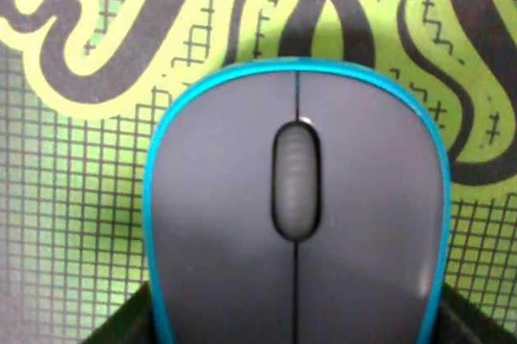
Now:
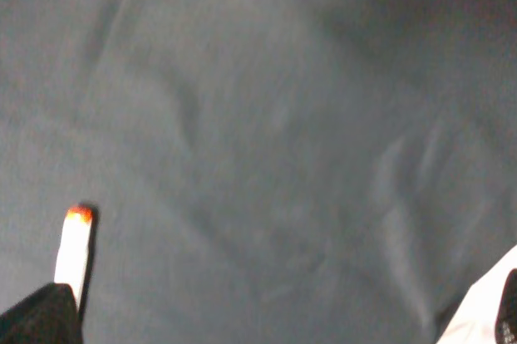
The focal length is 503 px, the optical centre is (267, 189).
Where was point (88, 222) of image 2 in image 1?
out of view
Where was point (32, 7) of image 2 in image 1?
out of view
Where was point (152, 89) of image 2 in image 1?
out of view
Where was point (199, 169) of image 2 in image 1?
out of view
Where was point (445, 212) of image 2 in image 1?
out of view
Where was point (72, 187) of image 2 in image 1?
out of view
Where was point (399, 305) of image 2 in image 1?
out of view
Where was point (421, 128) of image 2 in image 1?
out of view
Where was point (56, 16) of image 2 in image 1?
out of view
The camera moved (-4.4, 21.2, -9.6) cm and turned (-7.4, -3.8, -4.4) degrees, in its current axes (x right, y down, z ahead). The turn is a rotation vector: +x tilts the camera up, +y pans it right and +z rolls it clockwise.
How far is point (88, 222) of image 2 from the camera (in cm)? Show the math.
Same point in image 1: out of view, so can't triangulate
Estimated depth ~ 30.6 cm
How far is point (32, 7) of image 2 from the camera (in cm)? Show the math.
Same point in image 1: out of view, so can't triangulate
Estimated depth ~ 26.4 cm
